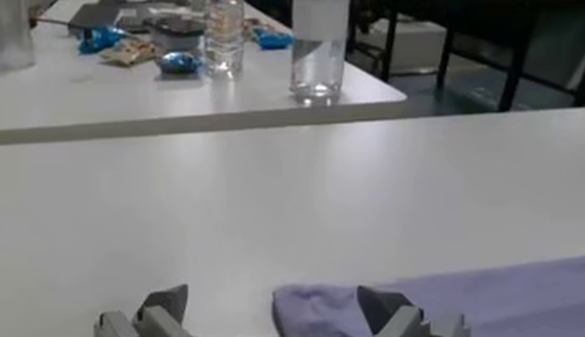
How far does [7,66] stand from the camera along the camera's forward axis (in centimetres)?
65.3

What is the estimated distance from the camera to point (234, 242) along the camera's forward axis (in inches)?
11.65

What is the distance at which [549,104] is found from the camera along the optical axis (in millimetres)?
3077

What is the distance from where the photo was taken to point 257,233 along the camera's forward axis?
30.7 cm

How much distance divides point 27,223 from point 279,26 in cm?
83.3

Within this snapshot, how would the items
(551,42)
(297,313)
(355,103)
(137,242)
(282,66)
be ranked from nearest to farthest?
(297,313) → (137,242) → (355,103) → (282,66) → (551,42)

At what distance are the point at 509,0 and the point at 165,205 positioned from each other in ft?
7.500

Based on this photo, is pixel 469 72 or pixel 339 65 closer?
pixel 339 65

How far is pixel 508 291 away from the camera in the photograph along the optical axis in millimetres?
271

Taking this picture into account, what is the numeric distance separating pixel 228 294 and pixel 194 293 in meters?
0.020

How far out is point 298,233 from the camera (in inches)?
12.22

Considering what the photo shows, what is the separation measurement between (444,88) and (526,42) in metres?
1.213

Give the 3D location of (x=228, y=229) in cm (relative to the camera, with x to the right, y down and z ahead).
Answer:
(-4.6, 4.3, 30.8)

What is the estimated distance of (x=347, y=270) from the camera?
279 millimetres

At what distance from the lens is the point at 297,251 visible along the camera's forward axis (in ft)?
0.957

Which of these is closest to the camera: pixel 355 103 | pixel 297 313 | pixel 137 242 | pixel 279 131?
pixel 297 313

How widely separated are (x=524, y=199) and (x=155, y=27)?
0.679 meters

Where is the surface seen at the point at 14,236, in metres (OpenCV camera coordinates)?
(-0.190, 0.046, 0.284)

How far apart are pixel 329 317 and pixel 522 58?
230.8 centimetres

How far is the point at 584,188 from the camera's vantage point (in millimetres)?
391

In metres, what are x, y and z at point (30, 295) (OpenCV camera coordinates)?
(-0.150, 0.072, 0.236)

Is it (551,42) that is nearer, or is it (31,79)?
(31,79)

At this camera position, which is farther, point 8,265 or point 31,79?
point 31,79
